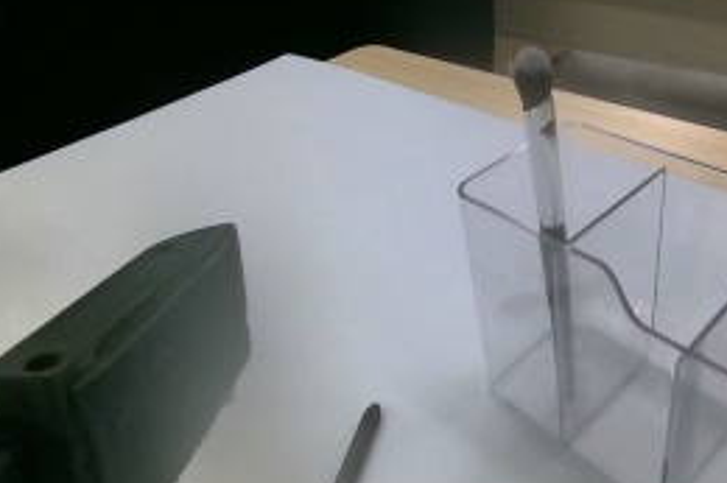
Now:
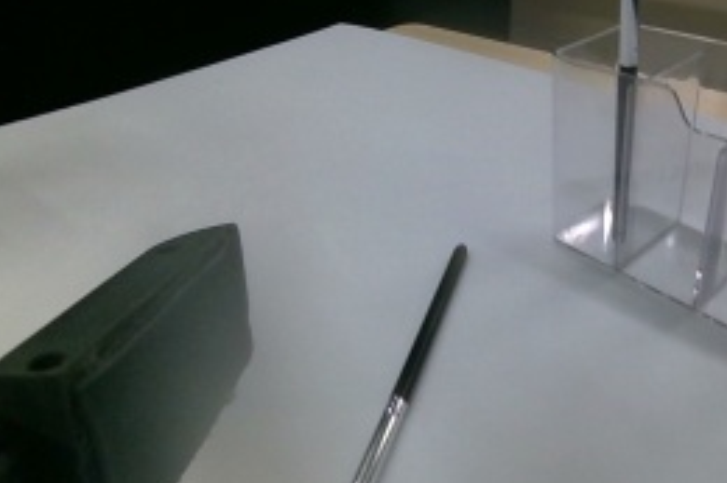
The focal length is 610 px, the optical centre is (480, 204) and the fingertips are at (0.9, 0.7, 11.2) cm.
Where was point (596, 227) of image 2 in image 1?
[539, 380]
